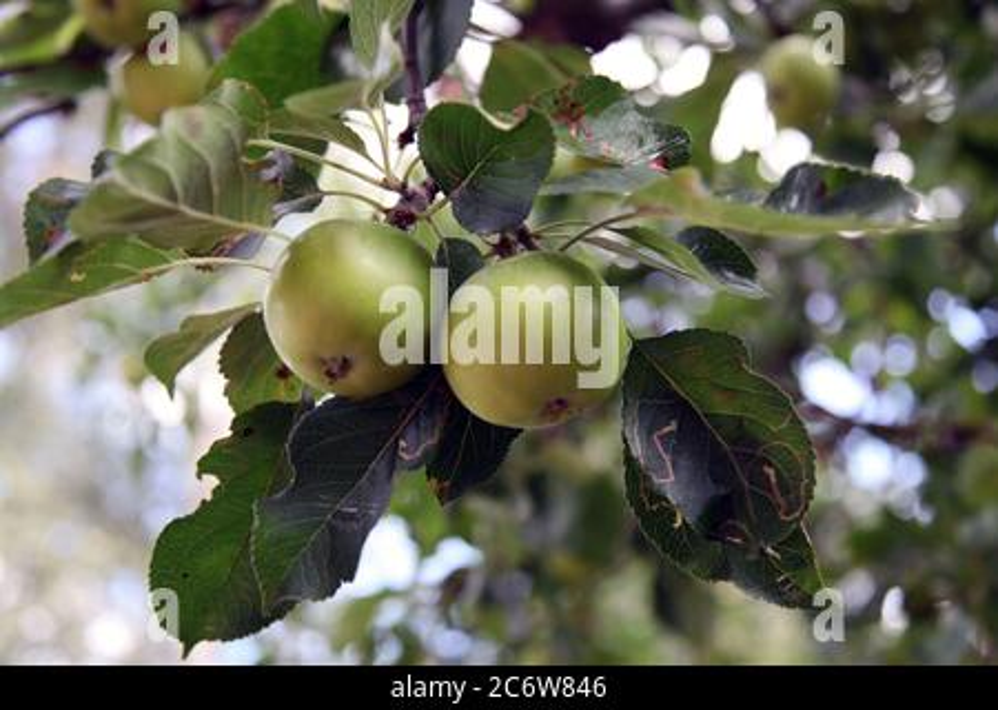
Input: How far apart are the apple pair at (353,322) and the leaf stem at (320,160) in real space, point to point (centimeters)? No need to be exact. Answer in JSON.
Output: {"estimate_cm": 6}
Input: Distance between pixel (608,364) and the unripe apple at (546,376) please
Use centimeters. No need to be exact. Answer in JSON.
Output: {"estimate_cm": 2}
Input: how far away is the leaf stem at (320,160) from the camera in this shot
Use centimeters. No need to be exact. Answer in JSON.
Output: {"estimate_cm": 55}
Input: Can you tell if the apple pair at (353,322) is more than 110 cm away from the camera? Answer in JSON.
Output: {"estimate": false}
Input: distance camera the unripe apple at (546,376)
Use centimeters. No need to be exact. Answer in JSON.
Output: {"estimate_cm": 52}
Input: camera to pixel (781,422) distance pls
Use centimeters. No need to be exact. Answer in JSON.
Output: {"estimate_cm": 56}
Input: the depth at pixel (378,433) (centimeters)? No need to be exact. Answer in JSON.
Output: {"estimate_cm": 56}
